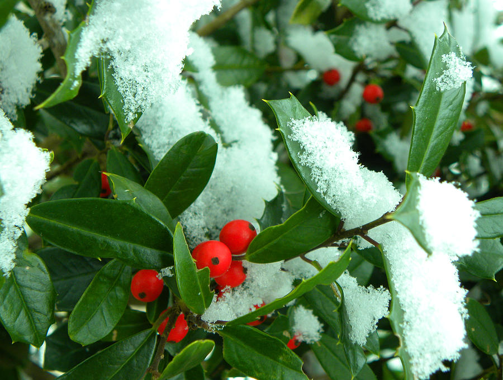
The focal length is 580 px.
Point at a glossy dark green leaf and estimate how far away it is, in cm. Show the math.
Pixel: (435, 112)
Edges: (423, 174), (446, 28)
Size in the image = sqrt((446 - 423)**2 + (174 - 28)**2) = 148 px
Actual size ~ 4.2 cm
Depth = focal length * actual size / size in the image = 580 * 4.2 / 148 = 16.5 cm
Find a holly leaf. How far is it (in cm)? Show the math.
Pixel: (293, 235)
Edges: (246, 259), (333, 215)
Size in the image = sqrt((333 - 246)**2 + (259 - 215)**2) = 97 px
Actual size ~ 2.7 cm
Depth = focal length * actual size / size in the image = 580 * 2.7 / 97 = 16.1 cm
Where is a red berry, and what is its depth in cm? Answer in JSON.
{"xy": [237, 236], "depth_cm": 16.4}
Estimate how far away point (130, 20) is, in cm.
16.2
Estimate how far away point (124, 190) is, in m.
0.155
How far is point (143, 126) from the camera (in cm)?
18.8
